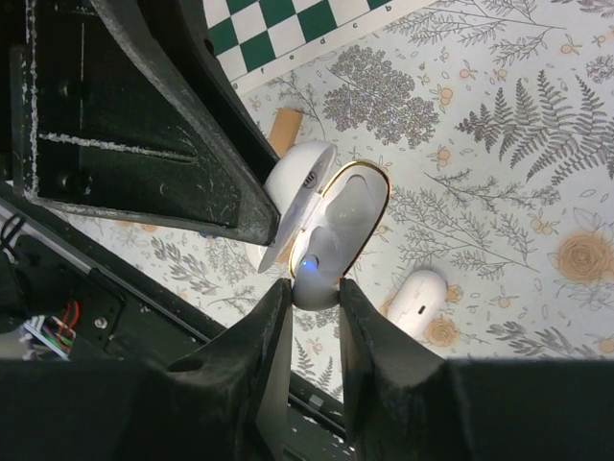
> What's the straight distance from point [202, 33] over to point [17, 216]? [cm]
approx. 52.6 cm
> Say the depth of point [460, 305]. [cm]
approx. 38.9 cm
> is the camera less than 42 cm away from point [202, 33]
yes
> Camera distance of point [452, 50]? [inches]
approx. 15.7 in
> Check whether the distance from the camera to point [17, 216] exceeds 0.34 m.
yes
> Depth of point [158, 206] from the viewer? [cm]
approx. 14.4 cm
